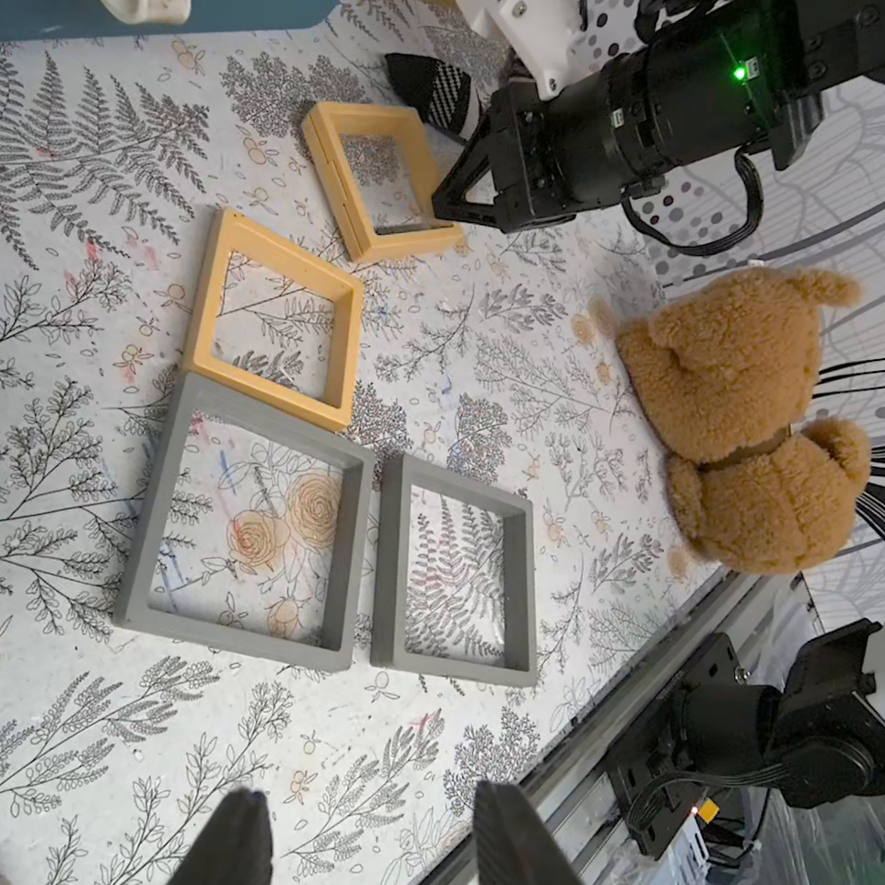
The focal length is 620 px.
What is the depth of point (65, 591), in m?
0.254
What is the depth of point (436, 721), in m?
0.349
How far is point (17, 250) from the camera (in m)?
0.276
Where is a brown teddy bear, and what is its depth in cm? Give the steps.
Position in the image: (723, 355)
Endpoints: (735, 272), (756, 572)
Size in pixels = √((756 − 735)² + (572 − 272)²) = 301 px
Actual size ≈ 24.7 cm
Distance = focal length × actual size ÷ size in pixels = 620 × 24.7 ÷ 301 = 50.9 cm
